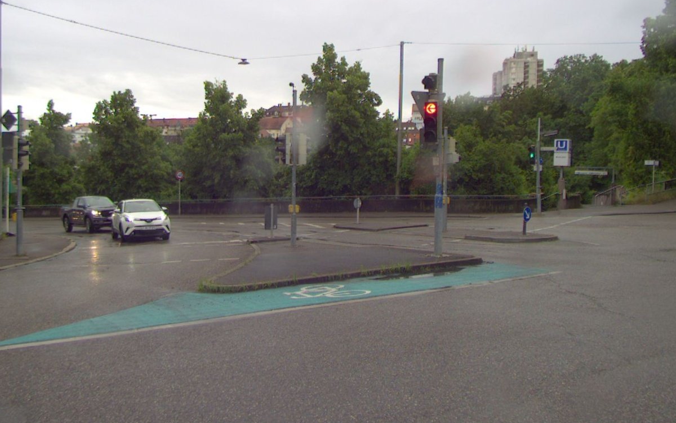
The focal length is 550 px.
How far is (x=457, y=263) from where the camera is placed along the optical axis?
11370 mm

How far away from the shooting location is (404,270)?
34.4ft

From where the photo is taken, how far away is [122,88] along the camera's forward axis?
42.8 meters

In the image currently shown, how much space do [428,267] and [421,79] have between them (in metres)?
3.67

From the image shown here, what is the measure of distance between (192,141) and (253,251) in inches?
1097

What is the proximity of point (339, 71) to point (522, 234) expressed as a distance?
21.4 meters

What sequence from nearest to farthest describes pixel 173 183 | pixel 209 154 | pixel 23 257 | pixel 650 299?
pixel 650 299 → pixel 23 257 → pixel 209 154 → pixel 173 183

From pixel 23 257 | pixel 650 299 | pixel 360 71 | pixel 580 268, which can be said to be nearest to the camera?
pixel 650 299

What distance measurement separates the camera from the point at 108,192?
4295cm

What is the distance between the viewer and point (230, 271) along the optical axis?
30.3 feet

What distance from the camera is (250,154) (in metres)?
38.4

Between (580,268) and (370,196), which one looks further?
(370,196)

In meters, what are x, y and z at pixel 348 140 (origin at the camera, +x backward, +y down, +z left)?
(-33.34, -4.08, -0.53)

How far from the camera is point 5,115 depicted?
14.2 m

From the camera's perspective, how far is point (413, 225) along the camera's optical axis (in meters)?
19.9

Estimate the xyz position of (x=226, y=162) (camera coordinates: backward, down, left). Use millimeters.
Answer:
(-38139, -3326, 7857)

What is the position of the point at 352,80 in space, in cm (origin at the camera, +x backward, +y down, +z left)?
(-3345, -758, -83)

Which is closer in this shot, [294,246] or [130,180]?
[294,246]

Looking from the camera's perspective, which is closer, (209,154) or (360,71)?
(360,71)

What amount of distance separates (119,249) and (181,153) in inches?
1003

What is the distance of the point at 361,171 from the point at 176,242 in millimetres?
18820

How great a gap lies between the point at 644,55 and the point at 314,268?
36.1 m

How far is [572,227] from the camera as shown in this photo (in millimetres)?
18631
